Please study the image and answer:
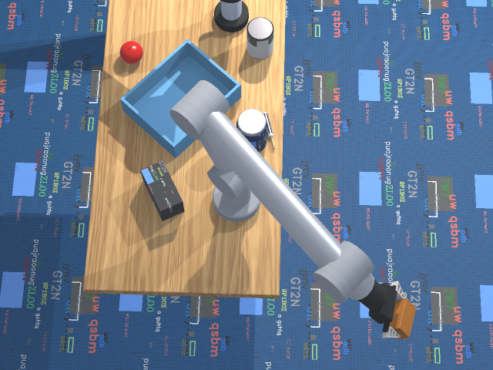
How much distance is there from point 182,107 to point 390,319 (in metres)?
0.696

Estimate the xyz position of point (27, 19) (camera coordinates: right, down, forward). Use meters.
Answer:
(-0.805, -0.607, 4.181)

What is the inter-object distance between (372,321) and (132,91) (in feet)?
3.998

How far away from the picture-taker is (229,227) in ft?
9.778

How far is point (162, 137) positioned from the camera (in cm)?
300.0

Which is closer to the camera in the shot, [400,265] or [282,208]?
[282,208]

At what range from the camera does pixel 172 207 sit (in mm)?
2934

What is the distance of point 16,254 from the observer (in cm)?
383.6

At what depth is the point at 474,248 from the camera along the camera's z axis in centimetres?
383.5

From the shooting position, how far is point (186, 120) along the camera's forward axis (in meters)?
2.629

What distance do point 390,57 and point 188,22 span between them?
1128 millimetres

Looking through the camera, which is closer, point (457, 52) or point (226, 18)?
point (226, 18)

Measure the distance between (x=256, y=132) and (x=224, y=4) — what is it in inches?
15.87

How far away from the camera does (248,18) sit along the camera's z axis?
126.15 inches

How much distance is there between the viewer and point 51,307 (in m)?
3.765

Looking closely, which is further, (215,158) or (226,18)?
(226,18)

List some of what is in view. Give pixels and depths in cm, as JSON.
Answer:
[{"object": "box", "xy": [162, 190], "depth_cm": 294.2}, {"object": "bin", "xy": [171, 89], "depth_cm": 313.2}]

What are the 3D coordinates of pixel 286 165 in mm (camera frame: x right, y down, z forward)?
(140, -68, 3954)
